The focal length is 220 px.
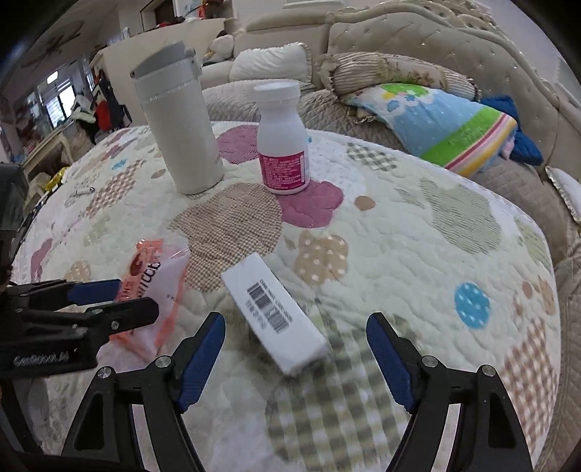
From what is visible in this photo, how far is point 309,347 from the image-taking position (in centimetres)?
10.4

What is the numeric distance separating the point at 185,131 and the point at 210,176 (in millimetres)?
63

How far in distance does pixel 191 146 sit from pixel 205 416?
231 mm

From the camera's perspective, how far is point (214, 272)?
0.553ft

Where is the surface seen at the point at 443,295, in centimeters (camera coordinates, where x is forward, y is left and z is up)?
(14.3, -11.6, -2.8)

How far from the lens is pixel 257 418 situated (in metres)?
0.107

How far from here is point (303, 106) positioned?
74.4 cm

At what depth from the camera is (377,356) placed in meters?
0.096

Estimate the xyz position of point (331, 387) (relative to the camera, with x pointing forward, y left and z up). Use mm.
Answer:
(116, -23, -77)

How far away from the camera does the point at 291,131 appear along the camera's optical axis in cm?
17.0

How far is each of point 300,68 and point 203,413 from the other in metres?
1.618

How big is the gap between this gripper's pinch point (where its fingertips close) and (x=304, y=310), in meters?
0.019

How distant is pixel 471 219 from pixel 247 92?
116.0 cm

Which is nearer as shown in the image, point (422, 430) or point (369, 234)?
point (422, 430)

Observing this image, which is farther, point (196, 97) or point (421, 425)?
point (196, 97)

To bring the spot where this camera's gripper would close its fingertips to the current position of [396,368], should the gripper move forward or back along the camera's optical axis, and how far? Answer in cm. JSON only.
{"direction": "back", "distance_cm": 5.4}

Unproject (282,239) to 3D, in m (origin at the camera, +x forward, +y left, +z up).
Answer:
(0.183, 0.008, 0.015)

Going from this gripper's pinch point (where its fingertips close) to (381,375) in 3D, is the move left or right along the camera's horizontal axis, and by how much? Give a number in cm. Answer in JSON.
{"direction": "right", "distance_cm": 5.3}

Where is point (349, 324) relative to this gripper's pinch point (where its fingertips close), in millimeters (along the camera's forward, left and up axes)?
(9, -36, -6)

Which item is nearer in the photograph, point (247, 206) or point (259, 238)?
point (259, 238)

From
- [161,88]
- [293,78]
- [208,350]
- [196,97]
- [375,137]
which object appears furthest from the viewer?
[293,78]

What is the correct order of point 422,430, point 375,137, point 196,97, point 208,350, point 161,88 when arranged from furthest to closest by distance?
point 375,137 → point 196,97 → point 161,88 → point 208,350 → point 422,430

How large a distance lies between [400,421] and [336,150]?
0.961 feet

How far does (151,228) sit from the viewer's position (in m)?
0.206

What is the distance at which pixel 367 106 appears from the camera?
1.908ft

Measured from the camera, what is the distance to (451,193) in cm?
21.1

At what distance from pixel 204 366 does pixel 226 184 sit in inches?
8.05
